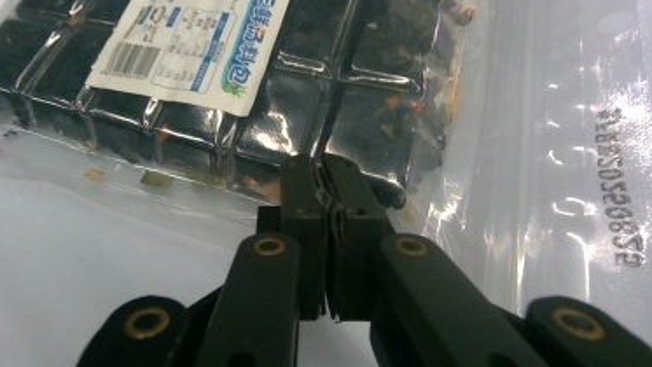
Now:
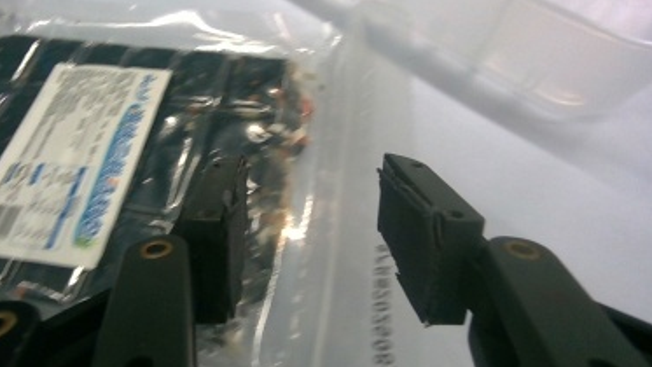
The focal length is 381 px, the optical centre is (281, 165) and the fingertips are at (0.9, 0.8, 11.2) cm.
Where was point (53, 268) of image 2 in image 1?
[203, 109]
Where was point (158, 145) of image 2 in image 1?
out of view
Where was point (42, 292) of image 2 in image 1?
[193, 134]
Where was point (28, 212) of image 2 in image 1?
[168, 53]
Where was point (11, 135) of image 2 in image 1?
out of view
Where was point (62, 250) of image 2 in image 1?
[210, 94]
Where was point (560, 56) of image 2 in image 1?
out of view
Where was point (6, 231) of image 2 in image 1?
[145, 70]
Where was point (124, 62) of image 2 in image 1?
out of view
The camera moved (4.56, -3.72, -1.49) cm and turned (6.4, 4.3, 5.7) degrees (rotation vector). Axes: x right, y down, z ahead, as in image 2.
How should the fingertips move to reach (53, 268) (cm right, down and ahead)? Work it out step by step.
Same point in image 1: (203, 109)
Lens distortion: small
Without the rotation = (203, 109) rotated by (-6.4, -4.3, -5.7) degrees = (170, 161)
Shift in x = 170 − 53 = 117 px
Pixels from centre = 170 − 281 = -111 px
Depth = (focal length × move right − pixels from centre × move ahead) ÷ shift = (381 × 4.56 − (-111) × (-1.49)) ÷ 117 = (1737.36 − 165.39) ÷ 117 = 1571.97 ÷ 117 = 13.4 cm
Right of the camera = (x − centre x) × depth ÷ focal length = (53 − 281) × 13.4 ÷ 381 = -8.0 cm
Down from the camera = (y − centre y) × depth ÷ focal length = (268 − 165) × 13.4 ÷ 381 = 3.6 cm
From the fingertips = (right, down, depth) − fingertips = (-8.0, 3.6, 13.4) − (0.9, 0.8, 11.2) = (-8.9, 2.8, 2.2) cm
If I closed now, would that point be between the fingertips? no
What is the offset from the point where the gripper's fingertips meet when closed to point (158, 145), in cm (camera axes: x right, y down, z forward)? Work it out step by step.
Same point in image 1: out of view, so can't triangulate
Depth ≈ 15.7 cm
Right of the camera = (x − centre x) × depth ÷ focal length = (158 − 281) × 15.7 ÷ 381 = -5.1 cm
Down from the camera = (y − centre y) × depth ÷ focal length = (145 − 165) × 15.7 ÷ 381 = -0.8 cm
From the fingertips = (right, down, depth) − fingertips = (-5.1, -0.8, 15.7) − (0.9, 0.8, 11.2) = (-6.0, -1.6, 4.5) cm
If I closed now, would that point be between the fingertips? no
